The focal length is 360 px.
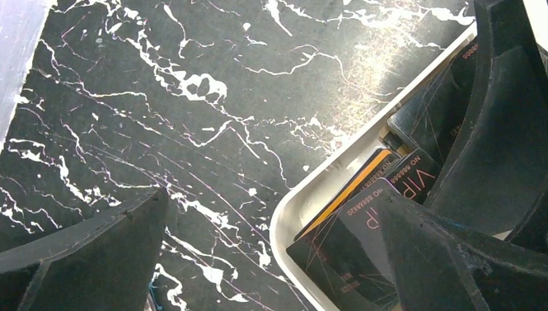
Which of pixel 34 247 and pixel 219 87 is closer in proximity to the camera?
pixel 34 247

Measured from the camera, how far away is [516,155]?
0.14 meters

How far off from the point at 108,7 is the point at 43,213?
20.6cm

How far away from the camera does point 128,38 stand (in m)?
0.32

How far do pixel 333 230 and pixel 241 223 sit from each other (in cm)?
10.8

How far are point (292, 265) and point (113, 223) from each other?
139mm

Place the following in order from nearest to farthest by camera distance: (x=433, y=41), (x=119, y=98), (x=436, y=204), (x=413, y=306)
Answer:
1. (x=413, y=306)
2. (x=436, y=204)
3. (x=433, y=41)
4. (x=119, y=98)

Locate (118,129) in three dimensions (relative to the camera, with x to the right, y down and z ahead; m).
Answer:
(-0.142, -0.024, 0.324)

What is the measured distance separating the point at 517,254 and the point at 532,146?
8.3 cm

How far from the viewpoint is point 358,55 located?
273 mm

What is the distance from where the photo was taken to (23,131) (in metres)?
0.35

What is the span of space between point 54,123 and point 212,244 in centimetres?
19.4

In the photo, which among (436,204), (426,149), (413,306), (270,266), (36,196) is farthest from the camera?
(36,196)

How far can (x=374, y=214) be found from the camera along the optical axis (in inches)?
7.92

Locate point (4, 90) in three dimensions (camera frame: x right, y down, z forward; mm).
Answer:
(-256, -62, 336)

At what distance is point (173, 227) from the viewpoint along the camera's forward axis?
31.3cm

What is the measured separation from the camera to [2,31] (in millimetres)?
311

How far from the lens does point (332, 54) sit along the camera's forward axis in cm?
27.8

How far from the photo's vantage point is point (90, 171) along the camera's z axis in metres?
0.33

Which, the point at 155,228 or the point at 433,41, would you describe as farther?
the point at 433,41

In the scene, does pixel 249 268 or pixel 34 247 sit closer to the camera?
pixel 34 247

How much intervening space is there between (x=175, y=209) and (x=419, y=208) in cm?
24.0

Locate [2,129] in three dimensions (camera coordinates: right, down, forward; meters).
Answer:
(-0.269, -0.026, 0.350)
